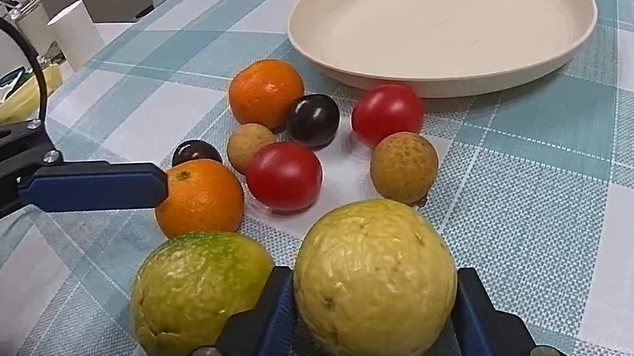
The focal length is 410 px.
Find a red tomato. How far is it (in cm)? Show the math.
Location: (282, 174)
Opposite edges: (254, 155), (317, 197)
Span in pixels = √((317 - 254)² + (197 - 155)²) = 76 px
True span ≈ 3.2 cm
Distance from the camera = focal length × true span / span in pixels = 410 × 3.2 / 76 = 17.3 cm
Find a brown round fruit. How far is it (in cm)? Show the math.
Location: (404, 166)
Opposite edges: (371, 158), (436, 174)
Span in pixels = √((436 - 371)² + (174 - 158)²) = 67 px
True span ≈ 2.7 cm
Distance from the camera = focal length × true span / span in pixels = 410 × 2.7 / 67 = 16.5 cm
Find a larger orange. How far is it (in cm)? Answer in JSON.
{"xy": [267, 87], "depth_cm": 20.0}
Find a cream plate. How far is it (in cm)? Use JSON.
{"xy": [445, 22], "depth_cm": 26.8}
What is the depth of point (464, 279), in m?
0.110
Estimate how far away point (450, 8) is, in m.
0.281
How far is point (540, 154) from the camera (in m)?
0.179
